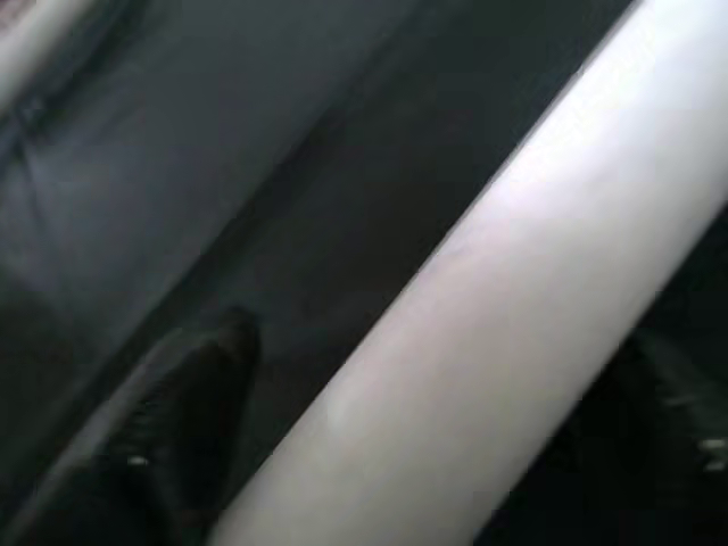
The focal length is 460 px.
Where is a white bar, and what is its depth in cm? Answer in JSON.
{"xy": [490, 320], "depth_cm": 6.9}
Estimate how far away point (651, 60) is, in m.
0.078
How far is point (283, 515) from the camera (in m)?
0.067
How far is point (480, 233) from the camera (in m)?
0.075
